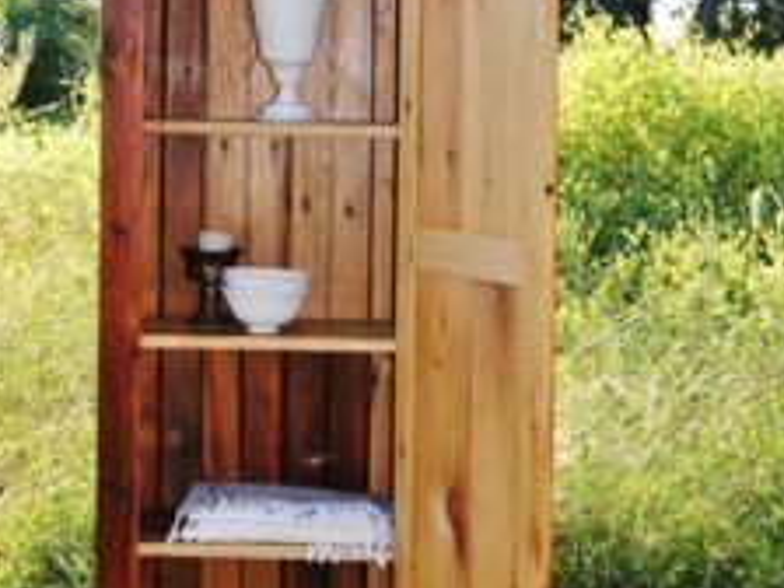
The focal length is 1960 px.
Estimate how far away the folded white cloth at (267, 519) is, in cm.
318.2
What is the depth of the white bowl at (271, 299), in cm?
319.9
